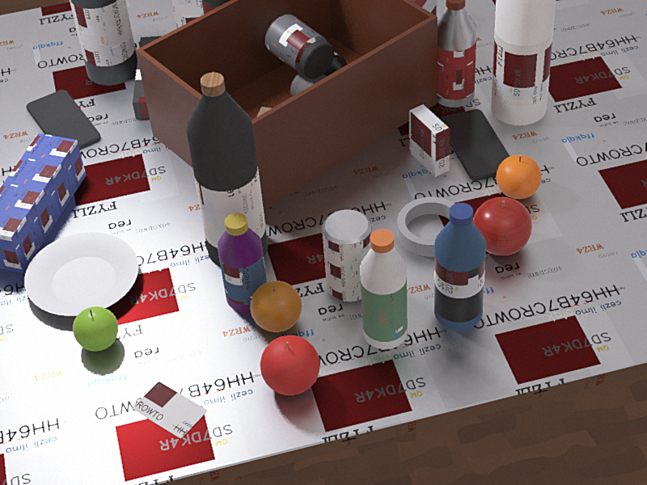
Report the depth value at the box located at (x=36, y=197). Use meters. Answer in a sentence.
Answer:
The distance between the lens and the box located at (x=36, y=197) is 1.84 m.
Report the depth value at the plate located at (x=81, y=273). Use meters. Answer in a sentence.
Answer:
The distance between the lens and the plate located at (x=81, y=273) is 1.83 m.
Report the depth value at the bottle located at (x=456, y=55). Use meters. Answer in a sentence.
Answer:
The distance between the lens and the bottle located at (x=456, y=55) is 1.97 m.
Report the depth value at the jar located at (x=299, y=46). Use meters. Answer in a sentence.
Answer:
The distance between the lens and the jar located at (x=299, y=46) is 1.96 m.
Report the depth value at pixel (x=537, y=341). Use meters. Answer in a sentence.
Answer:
The distance between the lens and pixel (x=537, y=341) is 1.69 m.
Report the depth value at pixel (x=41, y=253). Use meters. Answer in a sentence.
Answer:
The distance between the lens and pixel (x=41, y=253) is 1.84 m.
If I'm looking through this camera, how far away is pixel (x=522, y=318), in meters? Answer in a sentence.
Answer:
Judging by eye, pixel (x=522, y=318) is 1.72 m from the camera.
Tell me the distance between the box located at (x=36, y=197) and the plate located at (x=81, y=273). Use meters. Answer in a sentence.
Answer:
The actual distance between the box located at (x=36, y=197) and the plate located at (x=81, y=273) is close to 0.13 m.
